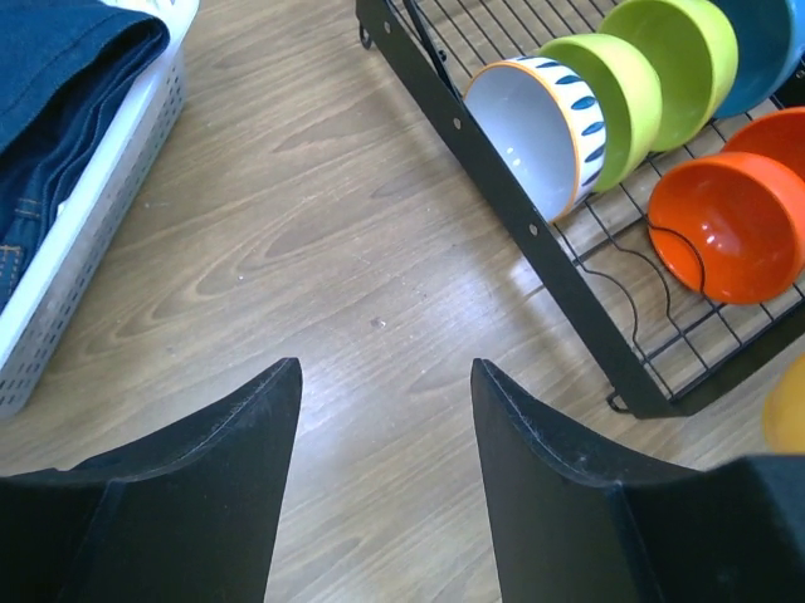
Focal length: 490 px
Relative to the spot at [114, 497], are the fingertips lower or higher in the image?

higher

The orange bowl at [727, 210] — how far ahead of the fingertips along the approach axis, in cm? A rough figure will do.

about 20 centimetres

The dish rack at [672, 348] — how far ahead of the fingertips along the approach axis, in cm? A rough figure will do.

about 14 centimetres

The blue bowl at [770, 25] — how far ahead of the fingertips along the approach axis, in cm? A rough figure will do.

about 30 centimetres

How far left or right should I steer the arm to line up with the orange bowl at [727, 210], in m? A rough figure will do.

right 0.24 metres

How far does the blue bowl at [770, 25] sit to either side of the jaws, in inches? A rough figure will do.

right 11 inches

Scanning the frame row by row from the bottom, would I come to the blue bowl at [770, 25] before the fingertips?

no

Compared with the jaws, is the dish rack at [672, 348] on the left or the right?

right

